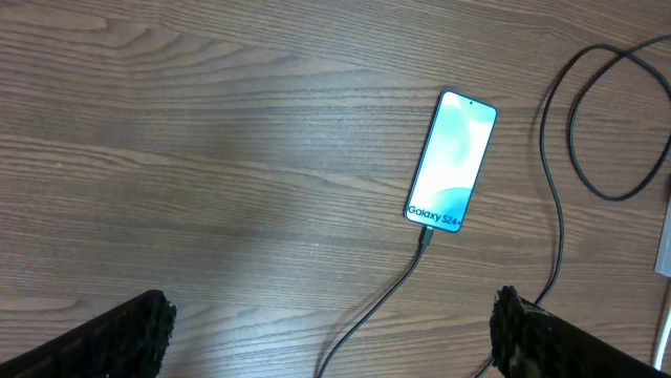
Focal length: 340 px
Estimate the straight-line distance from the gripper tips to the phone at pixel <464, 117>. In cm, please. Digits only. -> 35.9
